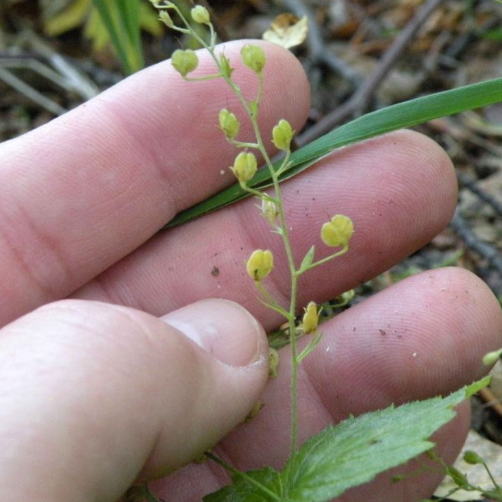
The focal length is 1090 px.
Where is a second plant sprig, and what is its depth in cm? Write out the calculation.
Position in the image: (266, 199)
Opposite edges: (200, 6), (294, 448)
Size in pixels = sqrt((294 - 200)^2 + (448 - 6)^2) = 452 px
True size ≈ 7.6 cm
Distance = focal length * true size / size in pixels = 1090 * 7.6 / 452 = 18.3 cm
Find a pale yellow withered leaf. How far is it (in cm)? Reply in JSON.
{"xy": [287, 31], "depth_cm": 23.1}
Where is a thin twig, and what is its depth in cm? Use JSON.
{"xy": [379, 70], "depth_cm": 28.7}
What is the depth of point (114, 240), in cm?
21.9
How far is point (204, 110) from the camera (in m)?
0.216
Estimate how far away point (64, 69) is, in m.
0.332
